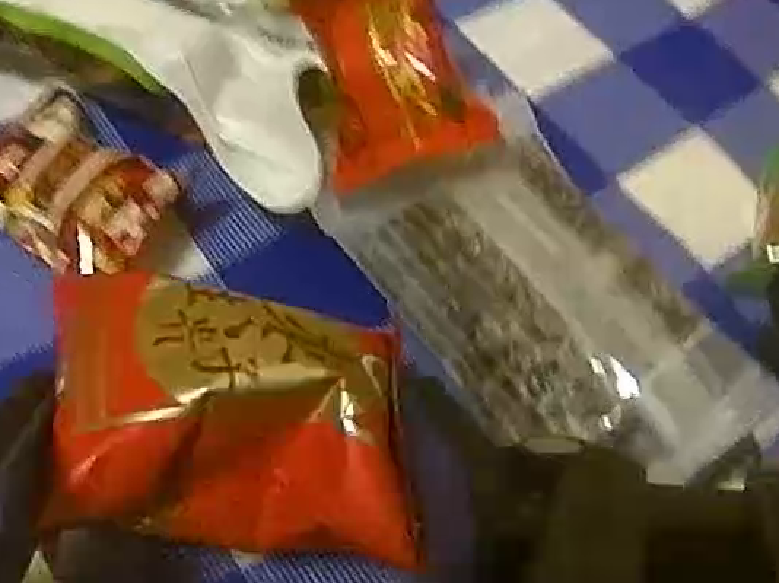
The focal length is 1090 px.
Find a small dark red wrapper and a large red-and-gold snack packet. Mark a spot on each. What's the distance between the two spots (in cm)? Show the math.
Small dark red wrapper: at (66, 196), depth ≈ 20.7 cm
Large red-and-gold snack packet: at (228, 426), depth ≈ 13.3 cm
Difference in the image plane ≈ 4.0 cm
Depth difference = 20.7 - 13.3 = 7.4 cm
Total distance = √(difference in the image plane² + depth difference²) = √(4.0² + 7.4²) = 8.4 cm
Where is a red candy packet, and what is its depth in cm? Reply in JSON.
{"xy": [401, 86], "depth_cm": 19.6}
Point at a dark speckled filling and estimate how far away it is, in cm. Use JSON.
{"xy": [531, 317], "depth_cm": 17.7}
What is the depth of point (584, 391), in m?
0.169
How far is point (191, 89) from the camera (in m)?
0.213
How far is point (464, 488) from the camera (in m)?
0.102
